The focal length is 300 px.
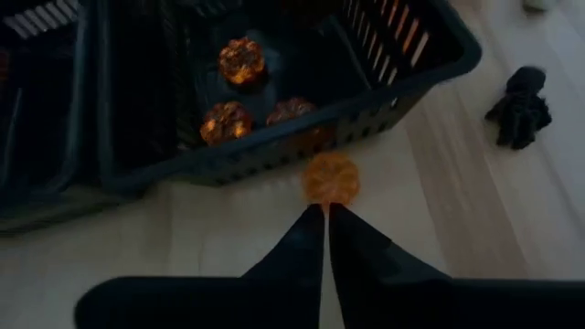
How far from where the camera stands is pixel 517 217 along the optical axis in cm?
11.4

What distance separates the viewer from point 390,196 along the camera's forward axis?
124mm

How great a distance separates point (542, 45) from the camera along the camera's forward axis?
140 mm

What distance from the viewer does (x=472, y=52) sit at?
0.076m

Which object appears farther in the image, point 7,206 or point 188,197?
point 188,197

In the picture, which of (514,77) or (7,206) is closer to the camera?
(7,206)

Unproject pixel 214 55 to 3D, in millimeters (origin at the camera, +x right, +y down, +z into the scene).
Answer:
(-45, -62, 167)

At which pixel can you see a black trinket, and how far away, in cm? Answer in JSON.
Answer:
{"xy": [519, 108], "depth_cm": 12.0}

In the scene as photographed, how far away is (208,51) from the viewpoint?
168 millimetres

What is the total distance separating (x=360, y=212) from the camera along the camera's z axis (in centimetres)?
12.3

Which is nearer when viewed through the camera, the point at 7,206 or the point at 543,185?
the point at 7,206

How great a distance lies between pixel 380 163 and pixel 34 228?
0.163 meters

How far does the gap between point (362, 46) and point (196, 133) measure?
0.296ft

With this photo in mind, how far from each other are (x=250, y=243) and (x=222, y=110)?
6.4 centimetres

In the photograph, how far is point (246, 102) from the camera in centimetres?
15.1

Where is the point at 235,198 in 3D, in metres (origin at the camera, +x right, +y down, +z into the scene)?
(-0.026, 0.014, 0.133)

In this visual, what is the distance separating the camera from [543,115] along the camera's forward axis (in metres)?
0.119

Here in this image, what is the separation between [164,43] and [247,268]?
12.3 centimetres
